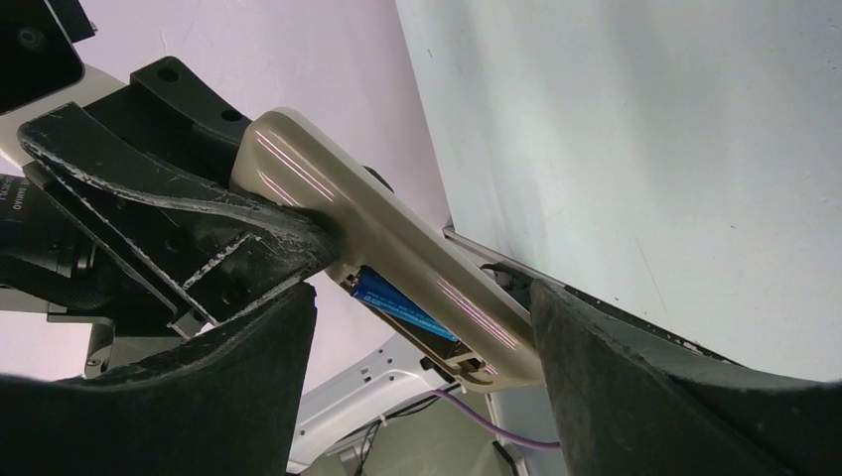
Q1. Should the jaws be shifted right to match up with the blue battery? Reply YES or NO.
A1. NO

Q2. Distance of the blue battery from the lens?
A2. 14.2 cm from the camera.

